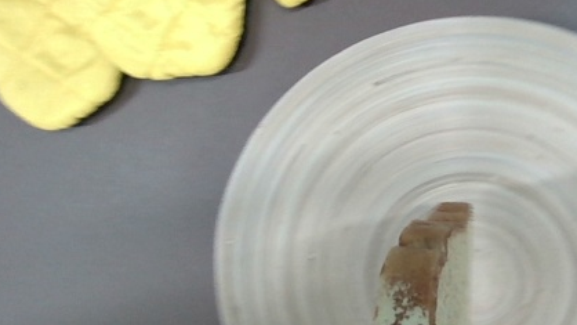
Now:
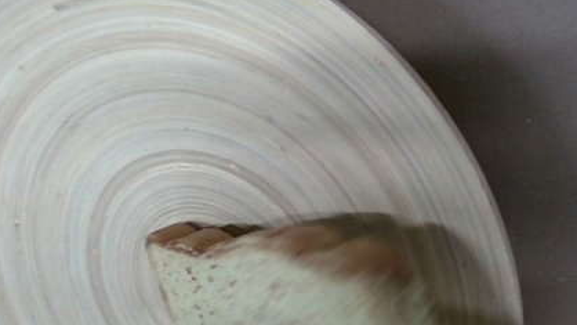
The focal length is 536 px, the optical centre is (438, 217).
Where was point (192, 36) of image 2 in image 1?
[477, 87]
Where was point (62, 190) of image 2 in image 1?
[350, 223]
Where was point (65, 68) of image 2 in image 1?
[370, 127]
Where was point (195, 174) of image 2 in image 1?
[462, 191]
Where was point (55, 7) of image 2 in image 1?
[375, 84]
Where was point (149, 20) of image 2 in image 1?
[446, 81]
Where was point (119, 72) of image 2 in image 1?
[412, 123]
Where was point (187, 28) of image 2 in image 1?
[474, 82]
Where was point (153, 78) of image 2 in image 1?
[439, 123]
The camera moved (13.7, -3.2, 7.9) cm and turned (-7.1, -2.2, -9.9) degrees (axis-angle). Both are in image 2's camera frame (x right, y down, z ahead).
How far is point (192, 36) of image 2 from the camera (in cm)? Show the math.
Same point in image 1: (477, 87)
Lens distortion: small
With the camera's turn undone = (477, 87) rotated by (7.1, 2.2, 9.9) degrees = (528, 25)
Disparity in x = 528 - 192 = 336 px
Pixels from centre = 528 - 438 = 90 px
Depth = (focal length * move right - pixels from centre * move ahead) / disparity = (536 * 13.7 - 90 * 7.9) / 336 = (7343.2 - 711) / 336 = 6632.2 / 336 = 19.7 cm
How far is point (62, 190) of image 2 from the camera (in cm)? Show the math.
Same point in image 1: (350, 223)
Lens distortion: small
With the camera's turn undone = (350, 223) rotated by (7.1, 2.2, 9.9) degrees = (376, 143)
Disparity in x = 376 - 62 = 314 px
Pixels from centre = 376 - 438 = -62 px
Depth = (focal length * move right - pixels from centre * move ahead) / disparity = (536 * 13.7 - (-62) * 7.9) / 314 = (7343.2 - (-489.8)) / 314 = 7833 / 314 = 24.9 cm
